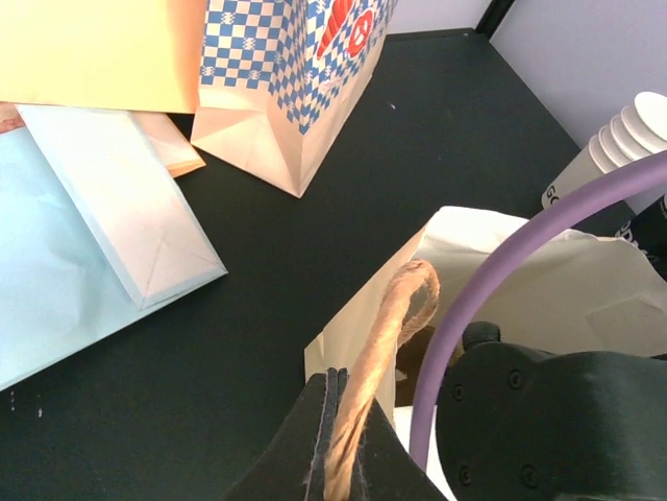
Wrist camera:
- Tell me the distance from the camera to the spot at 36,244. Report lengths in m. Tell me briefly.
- Approximately 0.354 m.
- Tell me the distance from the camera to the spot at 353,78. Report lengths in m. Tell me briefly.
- Approximately 0.486 m.
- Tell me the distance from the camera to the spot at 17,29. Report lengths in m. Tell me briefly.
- Approximately 0.326 m.
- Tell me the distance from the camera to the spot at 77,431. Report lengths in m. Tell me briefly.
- Approximately 0.335 m.
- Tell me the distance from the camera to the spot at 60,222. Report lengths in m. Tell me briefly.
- Approximately 0.368 m.
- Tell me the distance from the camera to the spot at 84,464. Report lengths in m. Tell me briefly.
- Approximately 0.326 m.
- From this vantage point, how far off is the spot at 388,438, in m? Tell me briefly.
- 0.062 m or so.
